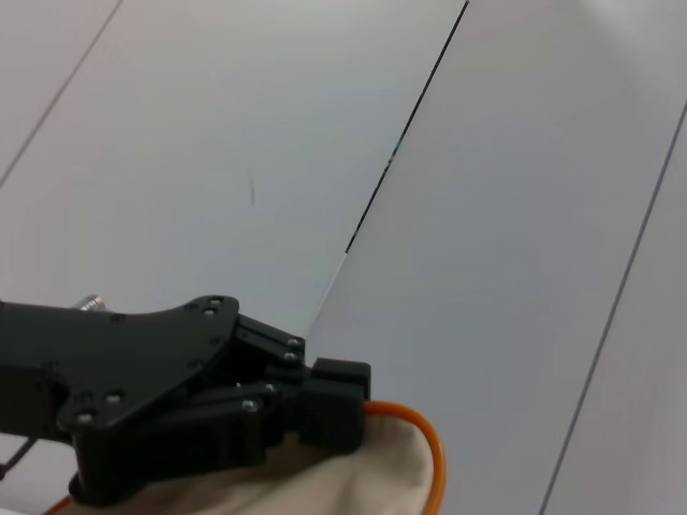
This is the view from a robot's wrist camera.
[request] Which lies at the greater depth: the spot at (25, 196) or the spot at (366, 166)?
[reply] the spot at (366, 166)
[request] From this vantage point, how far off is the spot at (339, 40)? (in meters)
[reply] 0.890 meters
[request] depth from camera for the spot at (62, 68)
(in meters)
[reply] 0.684 meters
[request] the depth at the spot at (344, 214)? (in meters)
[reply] 0.909 meters
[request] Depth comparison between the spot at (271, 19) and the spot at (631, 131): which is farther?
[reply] the spot at (271, 19)
